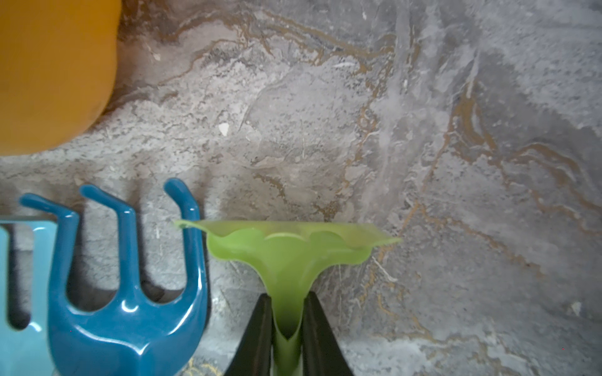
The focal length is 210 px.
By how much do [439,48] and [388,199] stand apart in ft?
0.249

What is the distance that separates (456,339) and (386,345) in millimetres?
37

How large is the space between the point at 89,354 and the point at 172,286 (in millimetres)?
45

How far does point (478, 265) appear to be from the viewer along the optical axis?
110 millimetres

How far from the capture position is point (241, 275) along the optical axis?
0.357 feet

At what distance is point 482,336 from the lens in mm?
110

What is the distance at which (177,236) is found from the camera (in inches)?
4.25

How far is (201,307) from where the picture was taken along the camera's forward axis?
0.345 ft

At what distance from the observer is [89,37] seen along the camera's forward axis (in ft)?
0.269

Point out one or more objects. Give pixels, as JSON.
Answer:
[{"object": "light green rake", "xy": [287, 250]}]

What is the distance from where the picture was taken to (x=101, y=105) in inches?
3.79

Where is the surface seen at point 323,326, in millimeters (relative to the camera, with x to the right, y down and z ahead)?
(12, 45, 72)

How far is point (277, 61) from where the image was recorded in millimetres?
105

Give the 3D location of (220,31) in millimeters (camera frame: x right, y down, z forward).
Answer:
(-34, -72, 105)

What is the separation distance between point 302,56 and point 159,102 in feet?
0.246
